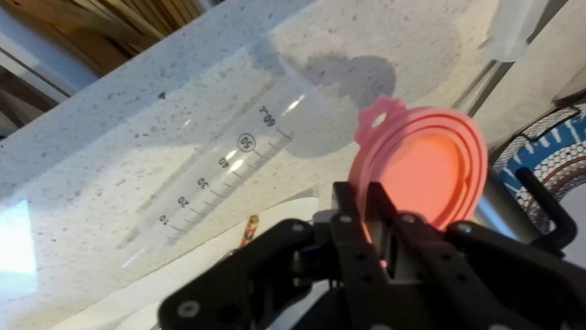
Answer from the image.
distance from camera to the peach lid seen at (426, 172):
7.5 in
distance from camera to the point at (36, 186):
6.6 in
distance from camera to the point at (112, 231):
8.6 in
